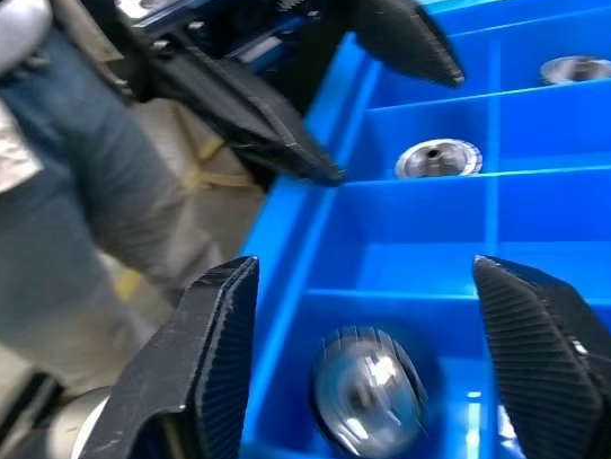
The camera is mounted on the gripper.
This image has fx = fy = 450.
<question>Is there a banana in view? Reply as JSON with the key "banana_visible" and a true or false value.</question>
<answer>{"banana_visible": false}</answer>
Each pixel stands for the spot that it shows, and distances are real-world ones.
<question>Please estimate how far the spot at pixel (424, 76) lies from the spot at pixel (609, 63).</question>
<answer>Roughly 0.089 m</answer>
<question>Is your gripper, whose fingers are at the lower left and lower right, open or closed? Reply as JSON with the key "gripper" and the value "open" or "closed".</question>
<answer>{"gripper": "open"}</answer>
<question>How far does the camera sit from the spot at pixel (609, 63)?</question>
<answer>Roughly 0.182 m</answer>
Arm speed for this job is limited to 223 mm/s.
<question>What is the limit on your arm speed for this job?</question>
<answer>My arm speed is limited to 223 mm/s.</answer>
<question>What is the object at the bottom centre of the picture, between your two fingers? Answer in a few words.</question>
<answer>A round, shiny metal part with a toothed edge</answer>
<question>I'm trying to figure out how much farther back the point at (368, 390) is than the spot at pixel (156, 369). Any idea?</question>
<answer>Roughly 0.047 m</answer>
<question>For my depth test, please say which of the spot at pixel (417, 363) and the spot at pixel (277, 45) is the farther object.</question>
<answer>The spot at pixel (277, 45)</answer>
